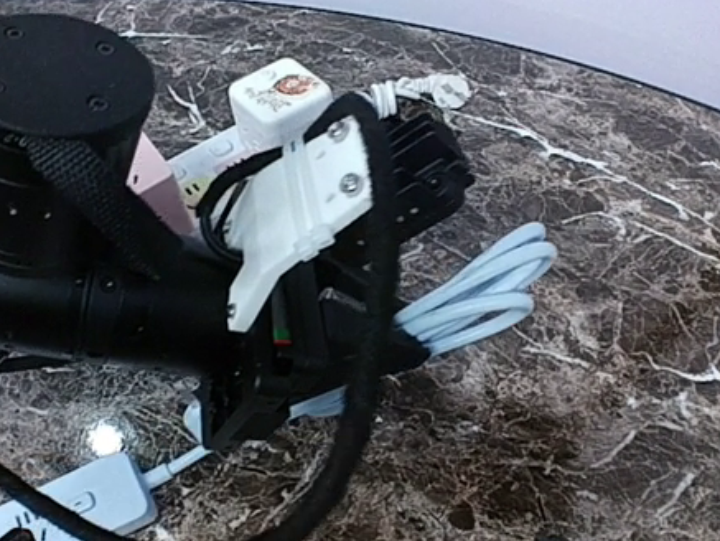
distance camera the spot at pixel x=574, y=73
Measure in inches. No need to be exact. 21
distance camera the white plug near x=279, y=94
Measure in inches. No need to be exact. 15
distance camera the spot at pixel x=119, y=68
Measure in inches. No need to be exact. 5
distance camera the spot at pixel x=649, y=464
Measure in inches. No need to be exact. 13
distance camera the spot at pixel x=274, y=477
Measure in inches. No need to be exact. 12
